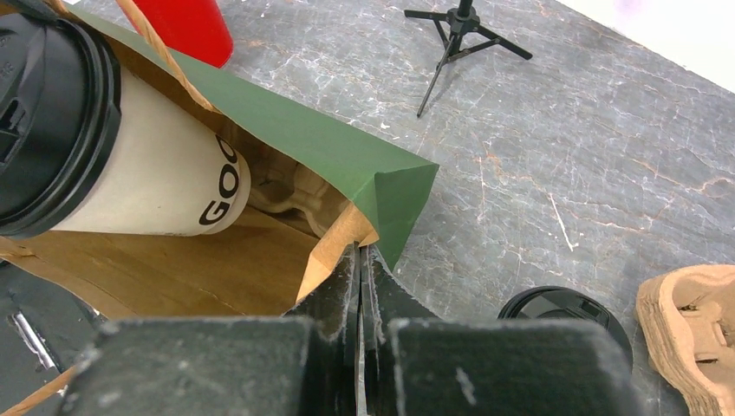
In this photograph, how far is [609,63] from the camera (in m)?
0.507

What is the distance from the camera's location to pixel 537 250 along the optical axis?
39.8cm

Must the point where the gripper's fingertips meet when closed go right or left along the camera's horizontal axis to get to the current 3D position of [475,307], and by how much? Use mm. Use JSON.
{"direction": "right", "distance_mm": 112}

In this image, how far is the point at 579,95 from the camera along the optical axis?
1.590 feet

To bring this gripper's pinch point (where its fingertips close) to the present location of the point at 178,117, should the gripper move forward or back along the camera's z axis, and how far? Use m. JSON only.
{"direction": "forward", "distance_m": 0.031}

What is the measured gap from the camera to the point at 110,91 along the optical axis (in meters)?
0.138

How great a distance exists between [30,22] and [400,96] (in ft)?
1.295

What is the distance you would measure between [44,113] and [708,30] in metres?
0.684

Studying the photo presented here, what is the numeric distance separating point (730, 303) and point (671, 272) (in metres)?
0.067

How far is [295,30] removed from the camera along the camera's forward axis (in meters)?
0.537

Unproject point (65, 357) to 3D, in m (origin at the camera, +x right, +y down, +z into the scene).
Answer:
(-0.288, 0.142, 0.356)

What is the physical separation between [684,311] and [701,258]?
97mm

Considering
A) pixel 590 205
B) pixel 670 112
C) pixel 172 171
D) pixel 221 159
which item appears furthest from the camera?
pixel 670 112

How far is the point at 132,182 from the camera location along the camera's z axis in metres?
0.157

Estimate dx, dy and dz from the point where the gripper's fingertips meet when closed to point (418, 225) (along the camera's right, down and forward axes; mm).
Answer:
(59, 1, 261)

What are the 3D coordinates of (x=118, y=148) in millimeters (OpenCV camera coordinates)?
(-97, -24, 145)

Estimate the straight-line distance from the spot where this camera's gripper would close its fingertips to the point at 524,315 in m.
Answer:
0.162

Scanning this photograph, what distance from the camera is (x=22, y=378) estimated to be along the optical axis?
13.65 inches

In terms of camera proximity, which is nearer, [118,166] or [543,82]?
[118,166]

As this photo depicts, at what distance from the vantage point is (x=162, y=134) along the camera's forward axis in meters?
0.167

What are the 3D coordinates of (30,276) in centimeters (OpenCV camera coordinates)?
(-35.2, 7.0, 39.0)

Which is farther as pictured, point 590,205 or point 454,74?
point 454,74

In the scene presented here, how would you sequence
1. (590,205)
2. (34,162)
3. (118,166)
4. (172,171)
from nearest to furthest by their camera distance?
(34,162) < (118,166) < (172,171) < (590,205)

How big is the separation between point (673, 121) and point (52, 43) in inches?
23.69

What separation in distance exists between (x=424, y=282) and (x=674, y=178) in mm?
324

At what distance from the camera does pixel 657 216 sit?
0.414 m

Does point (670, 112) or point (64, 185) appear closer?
point (64, 185)
